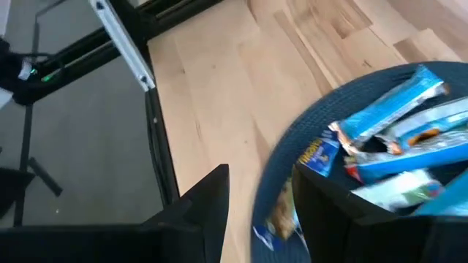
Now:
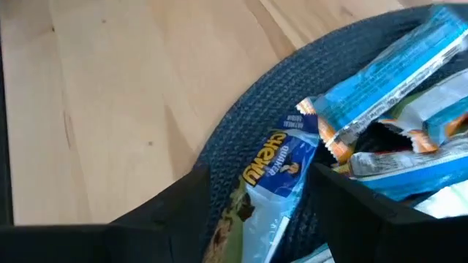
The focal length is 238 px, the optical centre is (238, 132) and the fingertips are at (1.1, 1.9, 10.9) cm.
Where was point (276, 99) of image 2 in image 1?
[319, 120]
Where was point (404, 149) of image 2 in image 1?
[384, 151]
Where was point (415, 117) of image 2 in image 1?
[394, 135]
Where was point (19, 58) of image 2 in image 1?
[166, 88]
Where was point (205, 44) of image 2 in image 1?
[276, 83]
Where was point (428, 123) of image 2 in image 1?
[400, 138]
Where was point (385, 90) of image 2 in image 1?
[379, 119]
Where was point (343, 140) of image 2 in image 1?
[354, 145]
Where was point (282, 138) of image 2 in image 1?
[320, 142]
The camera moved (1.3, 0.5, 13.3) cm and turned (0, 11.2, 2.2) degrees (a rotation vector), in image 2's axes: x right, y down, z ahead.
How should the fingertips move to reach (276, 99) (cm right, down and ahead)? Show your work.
Match in image 1: (319, 120)
Lens distortion: small
Without the rotation = (319, 120) rotated by (0, -11.2, -2.2) degrees = (269, 118)
Disparity in y = 118 - 99 = 19 px
Pixels from centre = 118 - 132 = -14 px
Depth = (focal length · move down - pixels from centre · move ahead) / disparity = (238 · 0.5 - (-14) · 13.3) / 19 = (119 - (-186.2)) / 19 = 305.2 / 19 = 16.1 cm
Right of the camera = (x - centre x) · depth / focal length = (276 - 238) · 16.1 / 238 = 2.6 cm
Down from the camera = (y - centre y) · depth / focal length = (99 - 132) · 16.1 / 238 = -2.2 cm
Offset = (right, down, depth) - fingertips = (2.6, -2.2, 16.1) - (1.1, 1.9, 10.9) = (1.5, -4.1, 5.2) cm
Is that point where the fingertips would close? no
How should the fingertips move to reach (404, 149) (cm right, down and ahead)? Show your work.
Match in image 1: (384, 151)
Lens distortion: small
Without the rotation = (384, 151) rotated by (0, -11.2, -2.2) degrees = (327, 145)
Disparity in x = 327 - 404 = -77 px
Pixels from centre = 327 - 238 = 89 px
Depth = (focal length · move right - pixels from centre · move ahead) / disparity = (238 · 1.3 - 89 · 13.3) / (-77) = (309.4 - 1183.7) / (-77) = -874.3 / (-77) = 11.4 cm
Right of the camera = (x - centre x) · depth / focal length = (404 - 238) · 11.4 / 238 = 8.0 cm
Down from the camera = (y - centre y) · depth / focal length = (149 - 132) · 11.4 / 238 = 0.8 cm
Offset = (right, down, depth) - fingertips = (8.0, 0.8, 11.4) - (1.1, 1.9, 10.9) = (6.9, -1.1, 0.5) cm
Is that point where the fingertips would close? no
